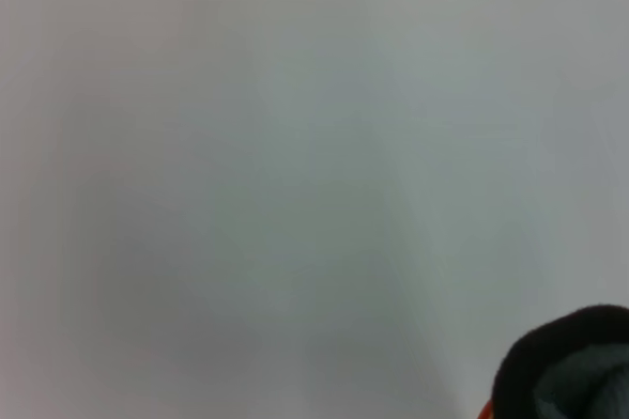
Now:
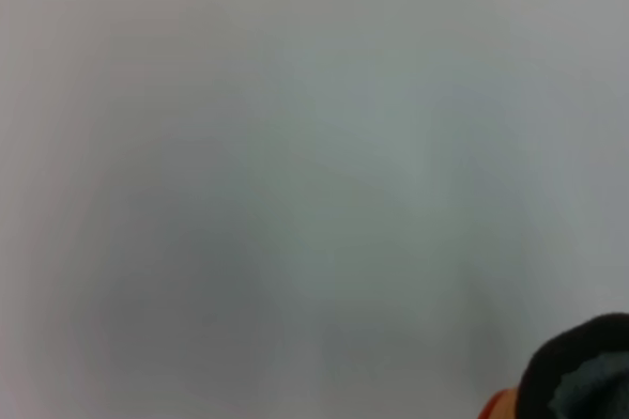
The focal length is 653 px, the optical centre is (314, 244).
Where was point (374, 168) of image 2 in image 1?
[285, 213]
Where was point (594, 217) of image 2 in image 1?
[502, 245]
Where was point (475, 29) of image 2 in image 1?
[375, 75]
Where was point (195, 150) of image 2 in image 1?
[107, 209]
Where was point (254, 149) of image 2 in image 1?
[165, 204]
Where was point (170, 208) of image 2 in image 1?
[86, 267]
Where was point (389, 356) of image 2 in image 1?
[311, 393]
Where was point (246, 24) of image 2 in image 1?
[151, 85]
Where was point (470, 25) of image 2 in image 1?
[370, 71]
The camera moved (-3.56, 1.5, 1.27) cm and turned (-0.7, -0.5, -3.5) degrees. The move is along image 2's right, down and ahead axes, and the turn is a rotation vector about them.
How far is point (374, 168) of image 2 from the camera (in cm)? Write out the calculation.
Match in image 1: (285, 213)
Lens distortion: small
With the camera's turn undone = (285, 213) rotated by (0.7, 0.5, 3.5) degrees = (293, 203)
Disparity in x = 293 − 374 = -81 px
Pixels from centre = 293 − 314 = -21 px
Depth = (focal length × move right − pixels from centre × move ahead) / disparity = (653 × (-3.56) − (-21) × 1.27) / (-81) = (-2324.68 − (-26.67)) / (-81) = -2298.01 / (-81) = 28.4 cm
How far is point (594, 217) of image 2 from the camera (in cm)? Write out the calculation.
Match in image 1: (502, 245)
Lens distortion: small
With the camera's turn undone = (502, 245) rotated by (0.7, 0.5, 3.5) degrees = (508, 249)
Disparity in x = 508 − 594 = -86 px
Pixels from centre = 508 − 314 = 194 px
Depth = (focal length × move right − pixels from centre × move ahead) / disparity = (653 × (-3.56) − 194 × 1.27) / (-86) = (-2324.68 − 246.38) / (-86) = -2571.06 / (-86) = 29.9 cm
